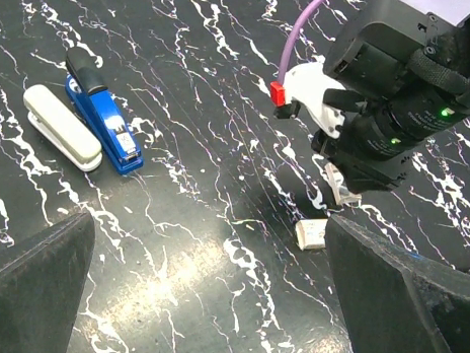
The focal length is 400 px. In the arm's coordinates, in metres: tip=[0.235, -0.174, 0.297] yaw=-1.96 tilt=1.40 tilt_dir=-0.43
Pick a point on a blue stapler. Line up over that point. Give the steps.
Blue stapler: pixel (85, 86)
Going straight down, the gripper lands at: (148, 333)
Gap right in the image ≈ -0.096 m
Gap up in the image ≈ 0.248 m
Image right, in the arm's axes = (cos(yaw), sin(yaw)) = (cos(-1.96), sin(-1.96)) = (-0.379, -0.925)
Image up, in the arm's axes = (-sin(yaw), cos(yaw)) = (0.925, -0.379)
Move = gap right × image right + gap up × image up = -0.096 × (-0.379, -0.925) + 0.248 × (0.925, -0.379) = (0.266, -0.005) m
New position = tip + move = (0.235, -0.174) + (0.266, -0.005) = (0.501, -0.179) m
Distance to move = √(0.266² + (-0.005)²) = 0.266 m
Already lined up (within 0.02 m)? 0.266 ≥ 0.02, so no
